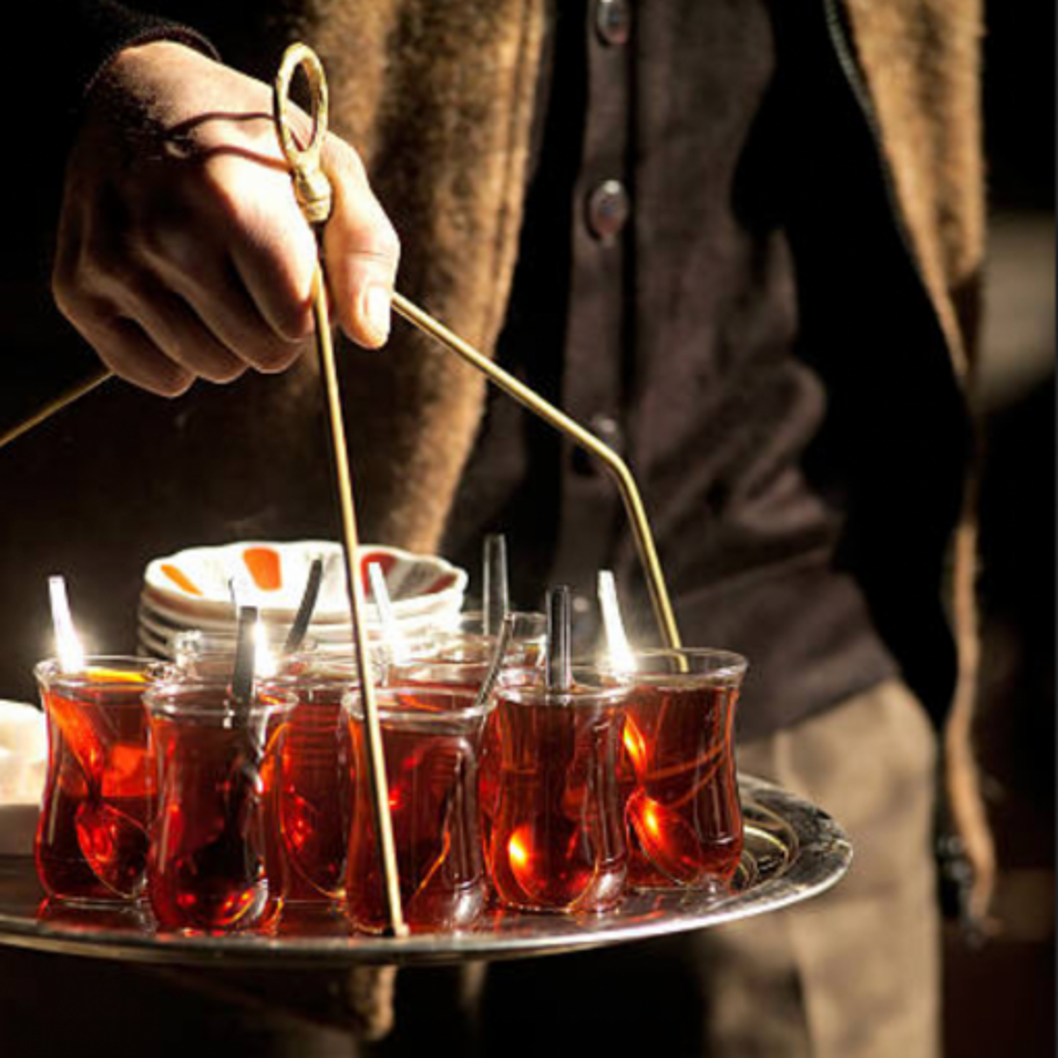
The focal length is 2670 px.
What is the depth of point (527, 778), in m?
0.909
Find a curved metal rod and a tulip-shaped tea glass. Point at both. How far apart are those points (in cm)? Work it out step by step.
Curved metal rod: at (341, 455), depth ≈ 86.5 cm
Tulip-shaped tea glass: at (96, 778), depth ≈ 91.9 cm
Offset in the image plane ≈ 14.1 cm
Depth offset = 91.9 − 86.5 = 5.4 cm
Distance = √(offset in the image plane² + depth offset²) = √(14.1² + 5.4²) = 15.1 cm
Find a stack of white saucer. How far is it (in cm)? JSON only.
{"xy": [285, 586], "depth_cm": 112.8}
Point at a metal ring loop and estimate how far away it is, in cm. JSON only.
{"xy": [289, 146], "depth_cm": 86.2}
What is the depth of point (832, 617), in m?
1.456
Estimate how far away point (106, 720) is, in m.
0.918
